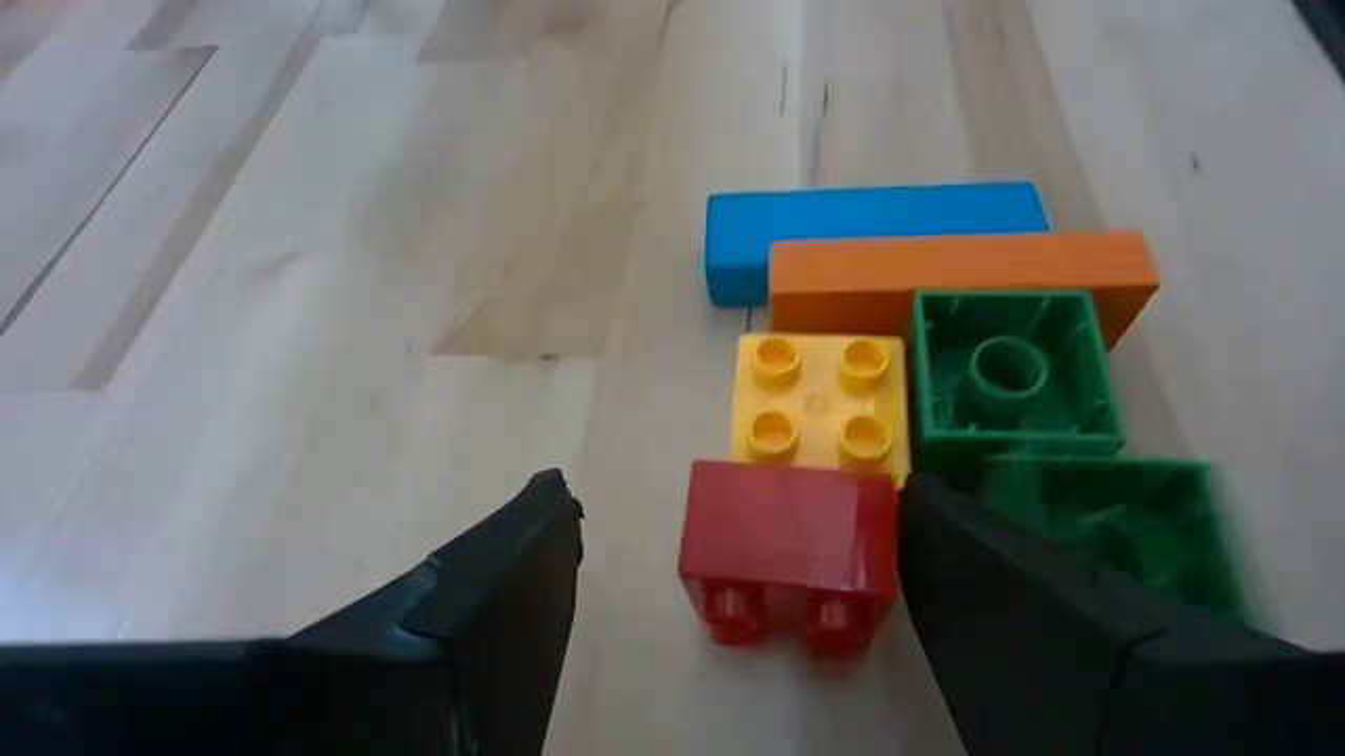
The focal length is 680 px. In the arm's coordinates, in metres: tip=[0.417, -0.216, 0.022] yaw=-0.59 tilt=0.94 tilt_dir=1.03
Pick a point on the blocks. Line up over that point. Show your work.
Blocks: pixel (894, 400)
Going straight down, the gripper lands at: (741, 503)
Gap right in the picture ≈ 0.028 m
Gap up in the picture ≈ 0.021 m
Picture right, in the arm's axes = (cos(yaw), sin(yaw)) = (cos(-0.59), sin(-0.59)) = (0.831, -0.556)
Picture up, in the arm's axes = (-sin(yaw), cos(yaw)) = (0.556, 0.831)
Move = gap right × picture right + gap up × picture up = 0.028 × (0.831, -0.556) + 0.021 × (0.556, 0.831) = (0.035, 0.002) m
Target = tip + move = (0.417, -0.216) + (0.035, 0.002) = (0.452, -0.214) m
Length of the move = √(0.035² + 0.002²) = 0.035 m
Lined up before the move (within 0.02 m)? 0.035 ≥ 0.02, so no
